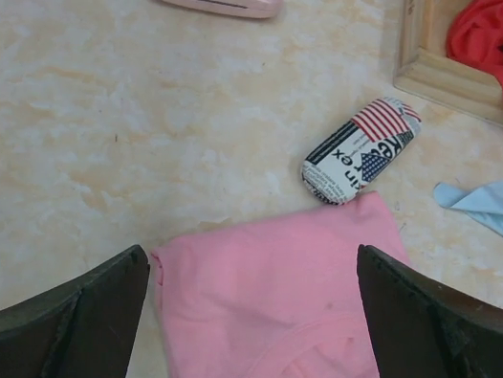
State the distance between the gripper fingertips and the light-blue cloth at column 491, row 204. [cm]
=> 34.6
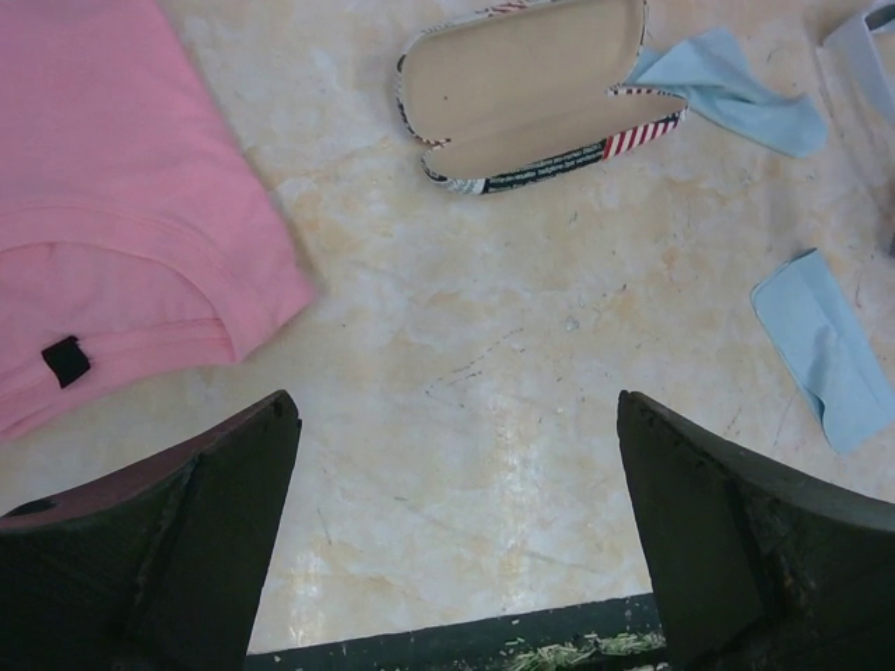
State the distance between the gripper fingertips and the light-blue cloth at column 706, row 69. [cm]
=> 31.5
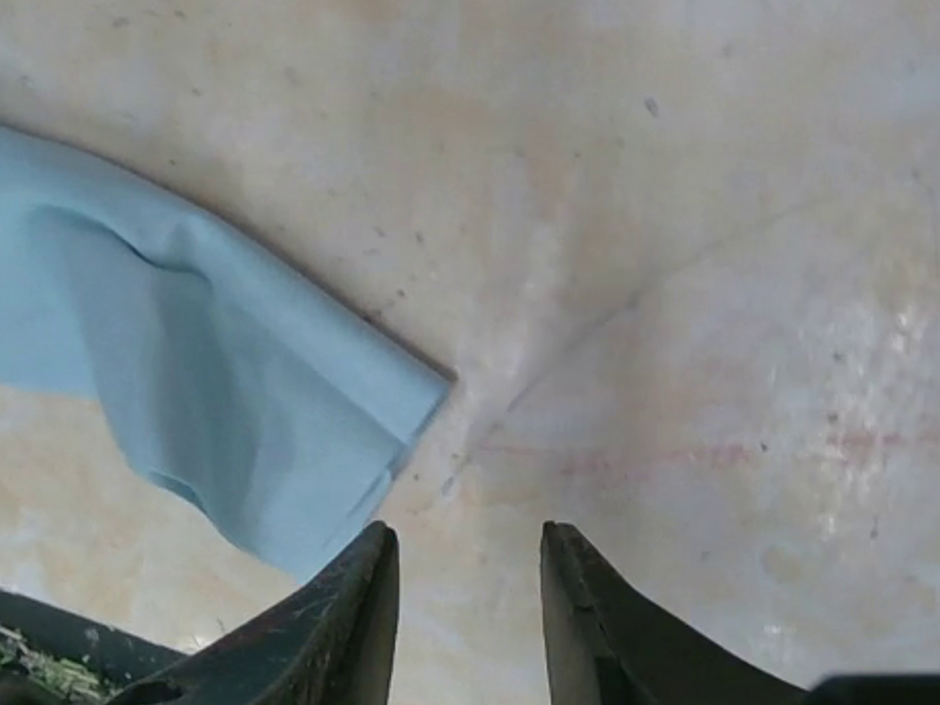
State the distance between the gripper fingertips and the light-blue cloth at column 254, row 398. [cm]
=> 7.1
